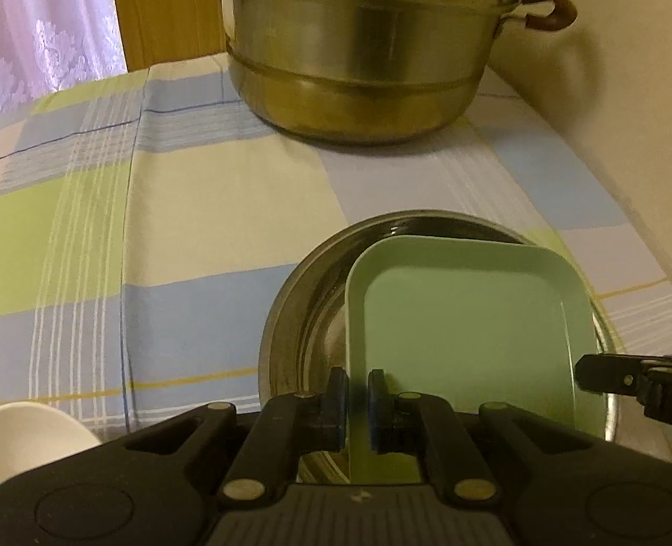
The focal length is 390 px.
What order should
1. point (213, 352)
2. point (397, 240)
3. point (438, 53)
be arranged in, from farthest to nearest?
point (438, 53) → point (213, 352) → point (397, 240)

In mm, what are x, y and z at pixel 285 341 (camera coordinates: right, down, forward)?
(-26, 35, 202)

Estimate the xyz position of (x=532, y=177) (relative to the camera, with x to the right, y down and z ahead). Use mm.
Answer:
(192, -95, 346)

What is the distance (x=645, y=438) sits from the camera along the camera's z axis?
200mm

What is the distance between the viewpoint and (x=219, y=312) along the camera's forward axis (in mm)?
243

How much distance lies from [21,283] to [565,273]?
382mm

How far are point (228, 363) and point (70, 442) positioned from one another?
106mm

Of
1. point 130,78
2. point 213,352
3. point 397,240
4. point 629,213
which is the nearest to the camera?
point 397,240

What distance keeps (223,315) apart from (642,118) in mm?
426

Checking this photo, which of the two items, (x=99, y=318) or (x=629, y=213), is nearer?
(x=99, y=318)

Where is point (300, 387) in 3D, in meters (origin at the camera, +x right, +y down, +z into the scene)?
(-0.019, 0.058, 0.195)

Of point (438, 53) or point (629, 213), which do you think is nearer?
point (438, 53)

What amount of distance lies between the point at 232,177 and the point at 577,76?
399 millimetres

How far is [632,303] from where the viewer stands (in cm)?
26.7

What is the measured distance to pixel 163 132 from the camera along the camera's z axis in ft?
1.133

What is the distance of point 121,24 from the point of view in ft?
1.214

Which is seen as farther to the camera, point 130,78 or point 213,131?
point 130,78

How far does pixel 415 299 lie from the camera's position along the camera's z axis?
0.614 ft

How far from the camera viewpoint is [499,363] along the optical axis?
17.9 cm

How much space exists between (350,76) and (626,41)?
303 mm

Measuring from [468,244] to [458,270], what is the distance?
0.014 meters

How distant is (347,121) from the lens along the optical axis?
1.003 feet

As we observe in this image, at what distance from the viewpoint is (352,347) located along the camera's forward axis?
16.9 cm
